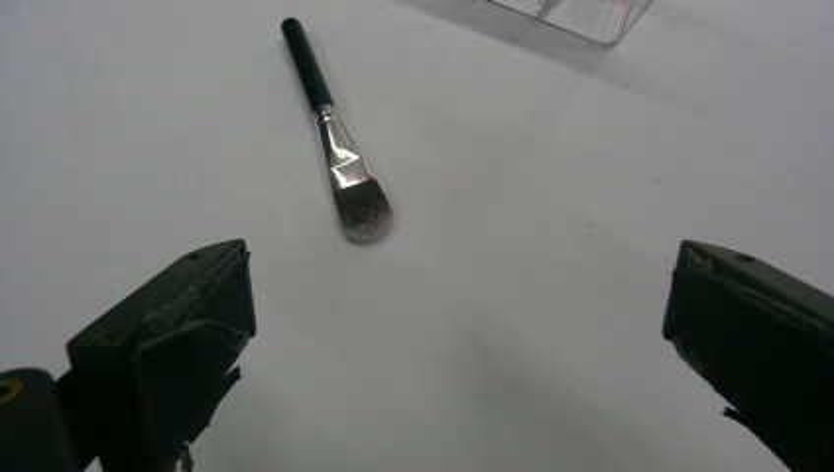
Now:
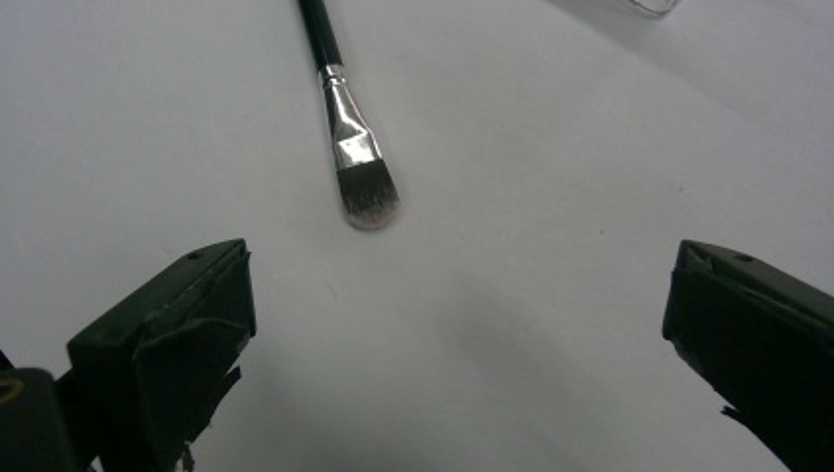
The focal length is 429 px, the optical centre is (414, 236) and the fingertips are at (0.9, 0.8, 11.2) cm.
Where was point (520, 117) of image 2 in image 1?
[498, 135]
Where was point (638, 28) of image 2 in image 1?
[593, 58]
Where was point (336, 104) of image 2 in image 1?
[330, 137]
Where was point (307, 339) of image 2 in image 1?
[310, 349]
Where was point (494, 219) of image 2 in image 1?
[484, 223]
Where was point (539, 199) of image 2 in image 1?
[525, 202]
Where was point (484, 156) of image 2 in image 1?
[469, 169]
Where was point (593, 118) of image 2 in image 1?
[565, 131]
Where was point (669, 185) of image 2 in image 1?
[645, 180]
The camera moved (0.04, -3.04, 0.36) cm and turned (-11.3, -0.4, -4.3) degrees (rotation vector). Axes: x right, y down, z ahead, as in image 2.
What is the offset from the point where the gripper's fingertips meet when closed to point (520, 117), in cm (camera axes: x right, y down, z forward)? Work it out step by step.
Same point in image 1: (498, 135)
Lens distortion: small
Corrected for the turn = (498, 135) rotated by (11.3, 0.4, 4.3) degrees = (518, 47)
Disparity in y = 47 - 117 = -70 px
Pixels from centre = 47 - 236 = -189 px
Depth = (focal length * move down - pixels from centre * move ahead) / disparity = (429 * (-3.04) - (-189) * 0.36) / (-70) = (-1304.16 - (-68.04)) / (-70) = -1236.12 / (-70) = 17.7 cm
Right of the camera = (x - centre x) * depth / focal length = (520 - 414) * 17.7 / 429 = 4.4 cm
Down from the camera = (y - centre y) * depth / focal length = (117 - 236) * 17.7 / 429 = -4.9 cm
Offset = (right, down, depth) - fingertips = (4.4, -4.9, 17.7) - (0.9, 0.8, 11.2) = (3.5, -5.7, 6.5) cm
Between the fingers? no
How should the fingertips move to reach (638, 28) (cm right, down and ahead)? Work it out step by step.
Same point in image 1: (593, 58)
Lens distortion: small
Corrected for the turn = (593, 58) rotated by (11.3, 0.4, 4.3) degrees = (634, -36)
Disparity in y = -36 - 28 = -64 px
Pixels from centre = -36 - 236 = -272 px
Depth = (focal length * move down - pixels from centre * move ahead) / disparity = (429 * (-3.04) - (-272) * 0.36) / (-64) = (-1304.16 - (-97.92)) / (-64) = -1206.24 / (-64) = 18.8 cm
Right of the camera = (x - centre x) * depth / focal length = (638 - 414) * 18.8 / 429 = 9.8 cm
Down from the camera = (y - centre y) * depth / focal length = (28 - 236) * 18.8 / 429 = -9.1 cm
Offset = (right, down, depth) - fingertips = (9.8, -9.1, 18.8) - (0.9, 0.8, 11.2) = (8.9, -9.9, 7.6) cm
Between the fingers? no
